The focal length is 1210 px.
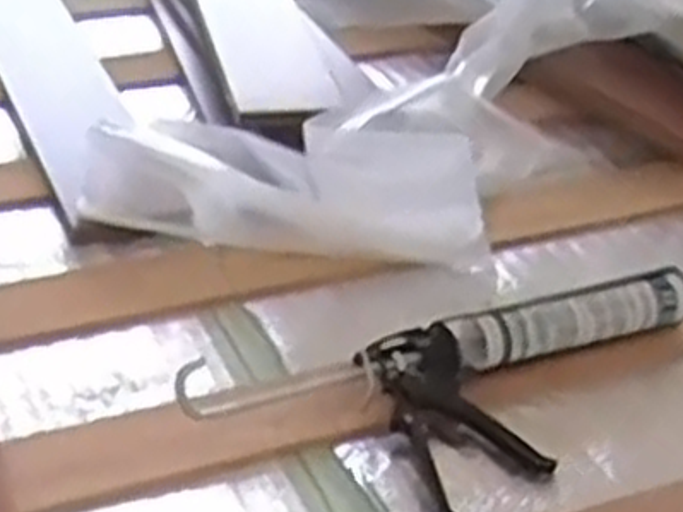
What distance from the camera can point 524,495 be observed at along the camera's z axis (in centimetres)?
97.7

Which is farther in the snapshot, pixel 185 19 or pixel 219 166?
pixel 185 19

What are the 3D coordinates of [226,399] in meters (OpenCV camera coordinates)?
(-0.097, 0.121, 1.014)

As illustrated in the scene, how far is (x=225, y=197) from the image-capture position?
49.41 inches

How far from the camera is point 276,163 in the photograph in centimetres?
122.9

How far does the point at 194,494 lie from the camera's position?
37.35 inches

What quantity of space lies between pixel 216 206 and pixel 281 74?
21.6 centimetres

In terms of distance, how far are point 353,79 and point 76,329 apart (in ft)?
1.583

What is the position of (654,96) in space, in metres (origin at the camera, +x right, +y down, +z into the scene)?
(0.393, -0.200, 1.540)

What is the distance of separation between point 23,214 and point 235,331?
0.291 metres

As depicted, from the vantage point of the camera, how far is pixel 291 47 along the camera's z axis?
1.456 metres

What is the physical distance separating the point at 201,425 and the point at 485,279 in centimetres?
36.8

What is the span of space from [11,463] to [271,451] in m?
0.210

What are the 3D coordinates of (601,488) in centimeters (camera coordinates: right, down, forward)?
(21.3, 19.1, 100.2)

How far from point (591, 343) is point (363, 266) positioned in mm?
239

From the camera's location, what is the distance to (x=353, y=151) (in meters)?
1.165

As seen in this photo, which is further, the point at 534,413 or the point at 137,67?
the point at 137,67

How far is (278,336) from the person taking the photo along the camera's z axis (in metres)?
1.108

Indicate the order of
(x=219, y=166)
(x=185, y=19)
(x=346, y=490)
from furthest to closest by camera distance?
(x=185, y=19), (x=219, y=166), (x=346, y=490)

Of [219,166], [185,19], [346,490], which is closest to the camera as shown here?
[346,490]

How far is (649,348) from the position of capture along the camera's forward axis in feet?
3.718

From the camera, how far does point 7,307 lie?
1.130 meters

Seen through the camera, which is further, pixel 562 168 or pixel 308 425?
pixel 562 168
